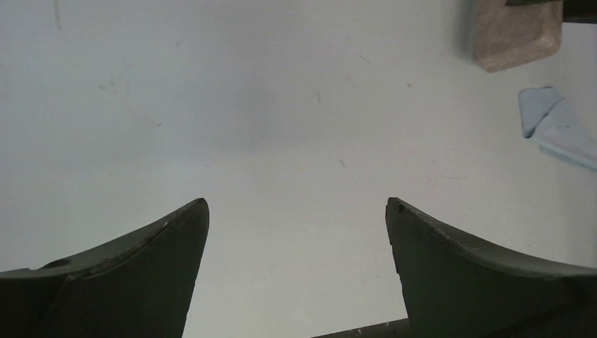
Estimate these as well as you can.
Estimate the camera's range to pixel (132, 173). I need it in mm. Around 268mm.
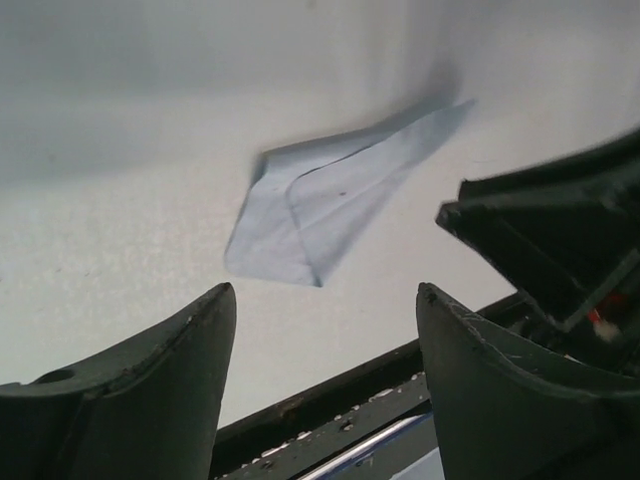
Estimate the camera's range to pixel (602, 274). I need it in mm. Around 177mm.
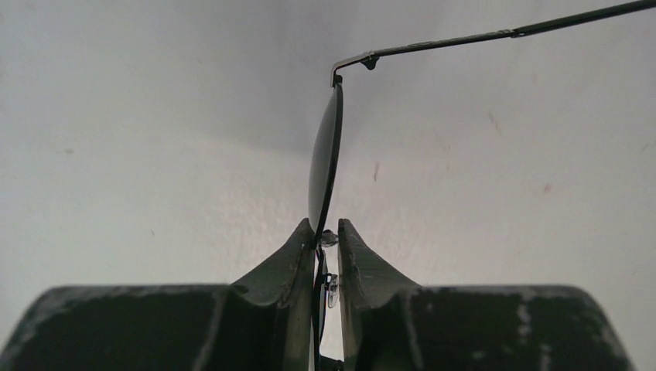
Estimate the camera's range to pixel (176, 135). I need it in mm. Around 162mm.
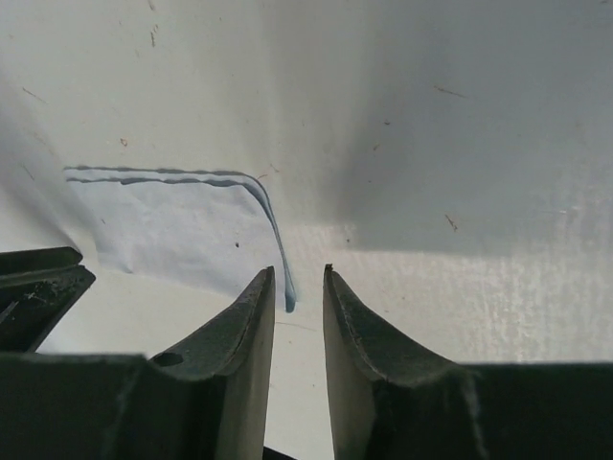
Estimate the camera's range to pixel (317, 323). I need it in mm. Around 192mm.
